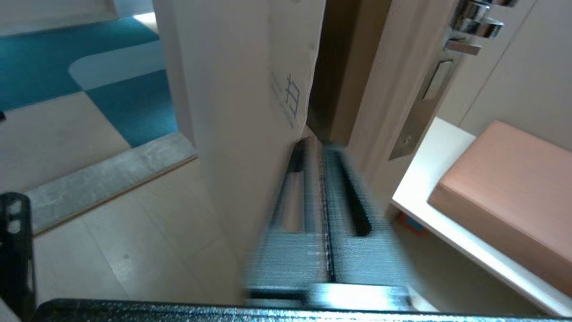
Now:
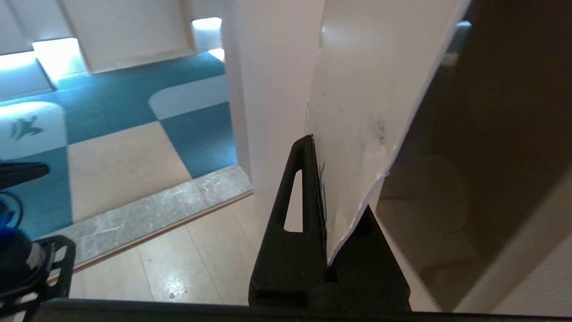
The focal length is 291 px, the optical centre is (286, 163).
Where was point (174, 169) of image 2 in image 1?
[111, 140]
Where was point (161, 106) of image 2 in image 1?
[84, 76]
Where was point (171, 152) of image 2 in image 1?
[105, 123]
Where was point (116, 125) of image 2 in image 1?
[31, 97]
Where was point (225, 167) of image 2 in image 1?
[166, 135]
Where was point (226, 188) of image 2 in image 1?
[169, 154]
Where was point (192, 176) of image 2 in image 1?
[131, 145]
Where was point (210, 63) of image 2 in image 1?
[135, 29]
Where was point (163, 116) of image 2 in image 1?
[88, 86]
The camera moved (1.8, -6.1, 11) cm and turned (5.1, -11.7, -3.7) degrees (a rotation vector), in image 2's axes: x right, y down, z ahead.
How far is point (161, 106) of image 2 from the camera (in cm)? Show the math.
Same point in image 1: (84, 76)
Lens distortion: small
With the camera's turn undone = (84, 76) rotated by (-5.1, 11.7, 3.7) degrees = (170, 102)
Disparity in x = 170 - 161 = 9 px, too small to triangulate
Depth by eye ≈ 219.8 cm
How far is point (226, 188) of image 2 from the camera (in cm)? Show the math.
Same point in image 1: (169, 154)
Lens distortion: small
With the camera's turn undone = (169, 154) rotated by (-5.1, 11.7, 3.7) degrees = (234, 175)
Disparity in y = 175 - 188 = -13 px
Pixels from centre = 175 - 163 = 12 px
Depth = (focal length * move down - pixels from centre * move ahead) / disparity = (291 * (-6.1) - 12 * 11) / (-13) = (-1775.1 - 132) / (-13) = -1907.1 / (-13) = 146.7 cm
